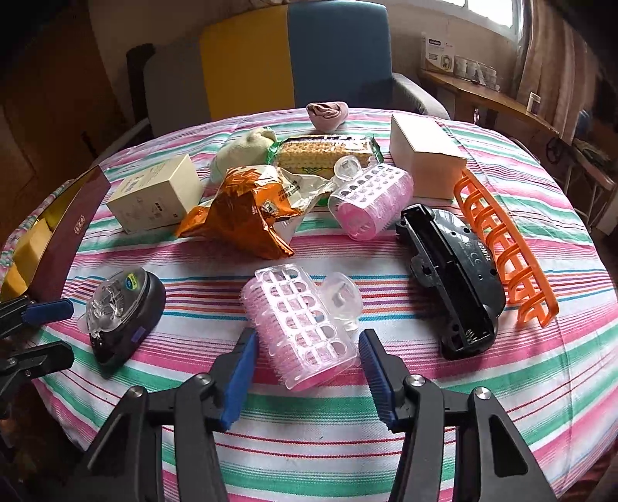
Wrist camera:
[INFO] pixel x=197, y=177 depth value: 22.0cm
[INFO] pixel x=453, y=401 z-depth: 6.6cm
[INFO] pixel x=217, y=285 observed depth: 16.1cm
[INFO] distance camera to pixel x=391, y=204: 15.5cm
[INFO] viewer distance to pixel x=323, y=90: 69.5cm
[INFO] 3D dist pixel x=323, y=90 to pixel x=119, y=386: 97.1cm
